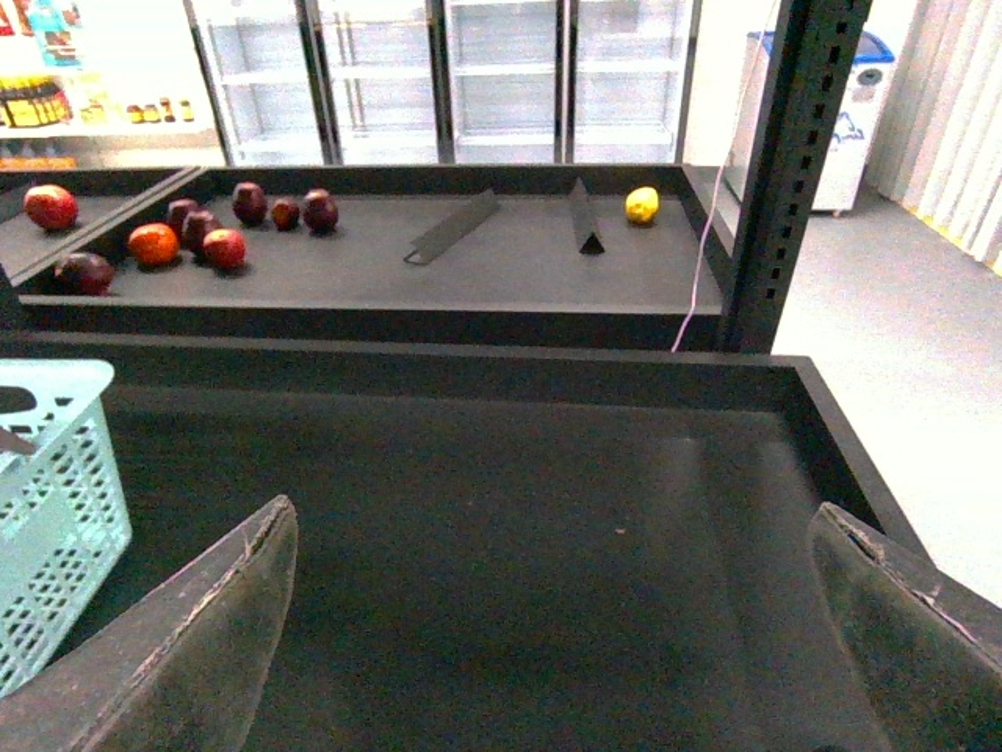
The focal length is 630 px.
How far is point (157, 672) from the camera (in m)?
0.07
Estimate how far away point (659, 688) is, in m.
0.50
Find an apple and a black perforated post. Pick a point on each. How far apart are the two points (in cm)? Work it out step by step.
Apple: pixel (50, 204), depth ≈ 140.5 cm
Black perforated post: pixel (819, 32), depth ≈ 57.7 cm
Offset across the image ≈ 132.5 cm
Depth offset = 140.5 − 57.7 = 82.8 cm
Straight-line distance = √(offset across the image² + depth offset²) = √(132.5² + 82.8²) = 156.2 cm
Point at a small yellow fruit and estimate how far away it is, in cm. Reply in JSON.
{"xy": [642, 202], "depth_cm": 133.0}
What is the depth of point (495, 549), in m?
0.62
